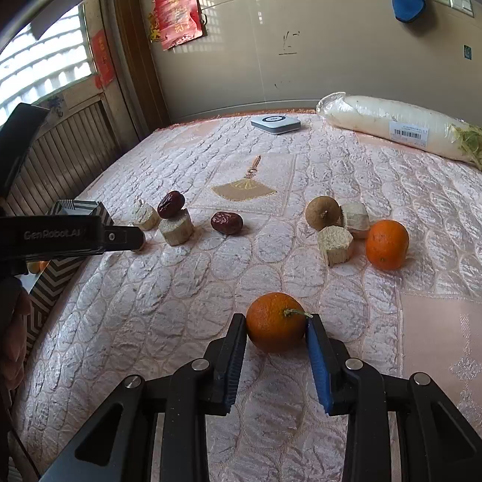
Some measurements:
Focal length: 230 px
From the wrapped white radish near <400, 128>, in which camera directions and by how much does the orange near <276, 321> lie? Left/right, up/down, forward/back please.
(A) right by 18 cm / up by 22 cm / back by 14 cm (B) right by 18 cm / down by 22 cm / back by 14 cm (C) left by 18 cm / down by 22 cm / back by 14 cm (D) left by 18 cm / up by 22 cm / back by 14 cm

(C)

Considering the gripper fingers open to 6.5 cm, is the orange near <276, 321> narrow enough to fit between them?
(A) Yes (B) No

(A)

